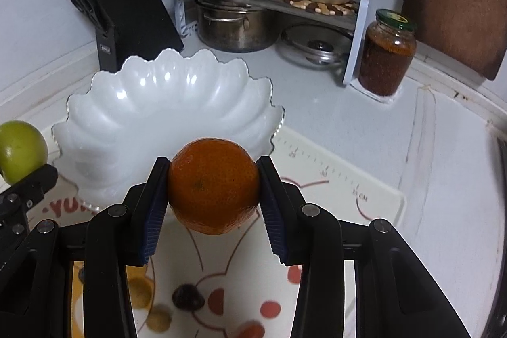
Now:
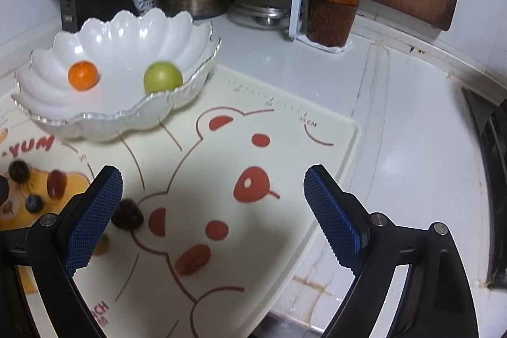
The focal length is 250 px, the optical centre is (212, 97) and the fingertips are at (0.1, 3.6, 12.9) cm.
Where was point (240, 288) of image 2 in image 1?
out of view
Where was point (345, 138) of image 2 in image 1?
[392, 212]
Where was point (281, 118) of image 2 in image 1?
[335, 190]
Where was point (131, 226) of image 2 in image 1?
[192, 308]
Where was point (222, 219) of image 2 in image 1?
[275, 300]
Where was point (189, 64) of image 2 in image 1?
[246, 122]
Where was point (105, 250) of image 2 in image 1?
[167, 327]
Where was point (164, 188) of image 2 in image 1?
[222, 269]
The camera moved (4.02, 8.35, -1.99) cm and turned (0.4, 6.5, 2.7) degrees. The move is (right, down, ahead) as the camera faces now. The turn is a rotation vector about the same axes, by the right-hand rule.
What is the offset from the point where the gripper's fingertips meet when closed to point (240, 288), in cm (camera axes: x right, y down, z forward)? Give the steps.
In image 1: out of view, so can't triangulate
Depth by eye ≈ 14.6 cm
Right of the camera ≈ 2.1 cm
Down from the camera ≈ 14.3 cm
From the fingertips = (right, down, depth) − fingertips = (2.1, 14.3, 14.6) − (0.1, 3.6, 12.9) = (2.0, 10.7, 1.7) cm
Between the fingers? no
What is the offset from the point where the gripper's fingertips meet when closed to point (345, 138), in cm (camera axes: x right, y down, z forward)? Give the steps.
In image 1: (392, 212)
Lens distortion: too large to triangulate
Depth by eye ≈ 26.3 cm
Right of the camera ≈ 15.7 cm
Down from the camera ≈ 4.8 cm
From the fingertips = (right, down, depth) − fingertips = (15.7, 4.8, 26.3) − (0.1, 3.6, 12.9) = (15.6, 1.2, 13.4) cm
Between the fingers? no
